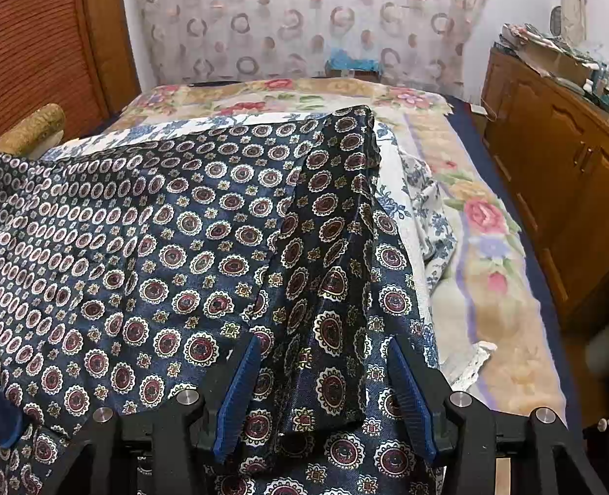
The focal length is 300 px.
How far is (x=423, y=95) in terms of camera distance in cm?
106.7

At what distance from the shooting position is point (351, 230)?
12.7 centimetres

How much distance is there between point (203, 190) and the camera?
201mm

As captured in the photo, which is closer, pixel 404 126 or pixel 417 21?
pixel 404 126

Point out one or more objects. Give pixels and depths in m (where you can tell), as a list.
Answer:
- floral bed cover (478, 241): 0.509 m
- wooden cabinet (591, 192)

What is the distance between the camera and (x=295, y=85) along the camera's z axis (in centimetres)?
112.9

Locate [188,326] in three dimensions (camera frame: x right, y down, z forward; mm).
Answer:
(-58, 38, 138)

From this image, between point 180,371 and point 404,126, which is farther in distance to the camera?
point 404,126

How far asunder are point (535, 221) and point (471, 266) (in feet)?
3.055

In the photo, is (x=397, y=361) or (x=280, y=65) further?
(x=280, y=65)

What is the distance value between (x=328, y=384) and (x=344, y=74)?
1.781 m

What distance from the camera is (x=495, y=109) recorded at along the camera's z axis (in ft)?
4.574

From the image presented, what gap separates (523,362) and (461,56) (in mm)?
1814

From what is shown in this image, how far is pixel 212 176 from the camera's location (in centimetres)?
20.9

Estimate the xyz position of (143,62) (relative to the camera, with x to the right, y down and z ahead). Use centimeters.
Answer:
(-120.0, -136.7, 167.9)

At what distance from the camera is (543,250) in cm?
95.9

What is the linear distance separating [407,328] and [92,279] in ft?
0.610

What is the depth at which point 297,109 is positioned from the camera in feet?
3.171
